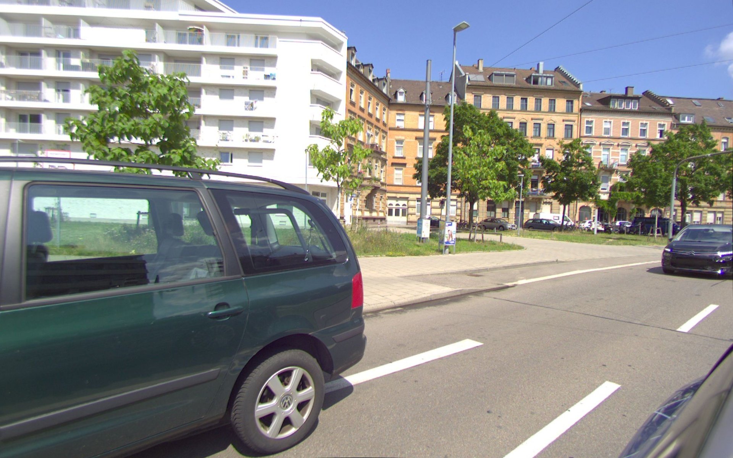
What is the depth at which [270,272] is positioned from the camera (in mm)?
3982

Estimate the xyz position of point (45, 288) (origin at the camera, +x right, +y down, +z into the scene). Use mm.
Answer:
(-2368, 460, 2840)

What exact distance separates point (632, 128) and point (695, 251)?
50702 millimetres

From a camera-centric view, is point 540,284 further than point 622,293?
Yes

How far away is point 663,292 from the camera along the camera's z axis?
8448mm

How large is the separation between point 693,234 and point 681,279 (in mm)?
3923

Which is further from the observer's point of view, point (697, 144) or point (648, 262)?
point (697, 144)

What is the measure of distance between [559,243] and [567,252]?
5375 millimetres

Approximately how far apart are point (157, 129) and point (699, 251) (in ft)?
53.7

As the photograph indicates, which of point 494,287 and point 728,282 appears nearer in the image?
point 494,287

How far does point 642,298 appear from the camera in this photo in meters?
7.79

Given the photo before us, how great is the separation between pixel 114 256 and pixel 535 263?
44.5 ft

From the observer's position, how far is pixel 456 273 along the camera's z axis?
428 inches

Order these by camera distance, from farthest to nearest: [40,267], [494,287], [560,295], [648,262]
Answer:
[648,262] > [494,287] > [560,295] > [40,267]

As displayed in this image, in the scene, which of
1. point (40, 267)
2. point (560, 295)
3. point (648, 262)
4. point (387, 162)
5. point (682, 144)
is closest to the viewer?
point (40, 267)

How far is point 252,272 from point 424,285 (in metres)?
5.17

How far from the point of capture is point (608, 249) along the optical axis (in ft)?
67.9

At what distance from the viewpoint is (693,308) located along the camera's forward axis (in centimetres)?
693

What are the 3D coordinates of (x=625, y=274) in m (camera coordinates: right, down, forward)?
(7.99, 1.45, 11.47)

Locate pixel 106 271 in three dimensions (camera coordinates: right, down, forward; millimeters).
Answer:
(-2048, 361, 3040)

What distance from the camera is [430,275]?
9.89m

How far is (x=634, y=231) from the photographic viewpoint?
1455 inches

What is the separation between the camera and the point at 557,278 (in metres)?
10.3
